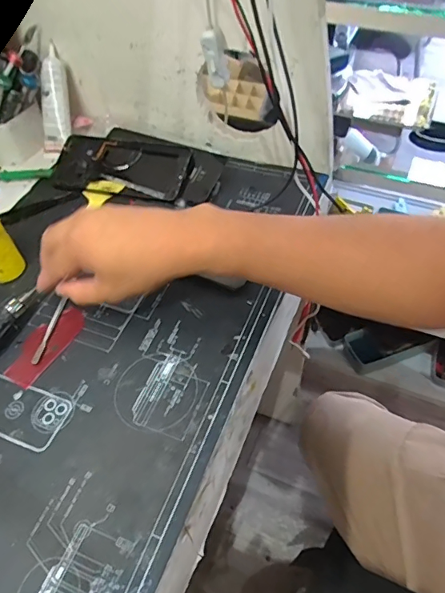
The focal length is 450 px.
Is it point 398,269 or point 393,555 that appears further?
point 393,555

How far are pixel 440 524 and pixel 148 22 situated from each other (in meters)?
0.608

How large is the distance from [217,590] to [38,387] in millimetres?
792

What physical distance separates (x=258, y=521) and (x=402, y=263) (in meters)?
0.885

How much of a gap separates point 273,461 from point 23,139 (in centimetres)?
88.7

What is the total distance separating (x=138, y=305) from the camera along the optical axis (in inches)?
17.42

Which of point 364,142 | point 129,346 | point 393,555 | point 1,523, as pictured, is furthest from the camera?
point 364,142

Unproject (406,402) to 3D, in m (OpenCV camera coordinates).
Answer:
(0.488, 0.282, 1.183)

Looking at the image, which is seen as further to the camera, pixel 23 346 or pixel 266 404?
pixel 266 404

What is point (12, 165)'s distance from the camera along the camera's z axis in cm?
58.7

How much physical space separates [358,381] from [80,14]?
103.0 cm

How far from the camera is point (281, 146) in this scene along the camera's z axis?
1.747ft

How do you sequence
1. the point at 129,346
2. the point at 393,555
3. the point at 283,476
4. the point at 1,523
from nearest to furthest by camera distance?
the point at 1,523, the point at 129,346, the point at 393,555, the point at 283,476

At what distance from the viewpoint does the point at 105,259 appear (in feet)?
1.195

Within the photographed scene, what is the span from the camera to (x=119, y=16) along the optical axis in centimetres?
48.6

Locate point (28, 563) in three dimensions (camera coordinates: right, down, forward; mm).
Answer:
(-136, 187, 314)

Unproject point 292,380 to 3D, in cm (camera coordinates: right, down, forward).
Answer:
(15.0, 18.0, 95.9)

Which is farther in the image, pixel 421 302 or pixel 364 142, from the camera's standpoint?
pixel 364 142

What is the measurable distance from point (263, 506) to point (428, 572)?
63.6 centimetres

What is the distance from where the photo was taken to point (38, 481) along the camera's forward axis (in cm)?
34.8

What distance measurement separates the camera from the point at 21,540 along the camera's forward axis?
1.060 ft

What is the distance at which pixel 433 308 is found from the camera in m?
0.344

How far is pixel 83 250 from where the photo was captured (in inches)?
14.35
